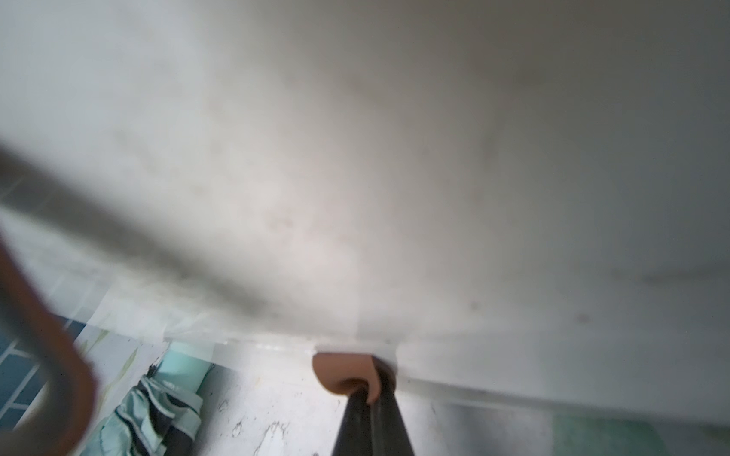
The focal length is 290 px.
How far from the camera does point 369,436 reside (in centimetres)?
7.1

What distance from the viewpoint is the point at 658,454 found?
0.247 ft

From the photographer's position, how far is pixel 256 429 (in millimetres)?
161

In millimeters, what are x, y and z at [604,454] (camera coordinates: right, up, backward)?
(66, -58, -80)

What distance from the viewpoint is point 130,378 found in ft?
0.894

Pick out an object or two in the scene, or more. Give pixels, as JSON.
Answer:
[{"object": "lowest brown handle", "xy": [339, 372]}]

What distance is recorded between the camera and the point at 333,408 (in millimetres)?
141

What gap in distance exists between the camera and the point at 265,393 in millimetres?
171

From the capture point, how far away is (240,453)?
0.519 ft

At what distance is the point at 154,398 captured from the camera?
0.529ft

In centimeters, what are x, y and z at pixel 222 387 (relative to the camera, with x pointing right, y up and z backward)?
(-9.5, -10.0, -19.4)

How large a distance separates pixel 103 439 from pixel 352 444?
16.8 centimetres
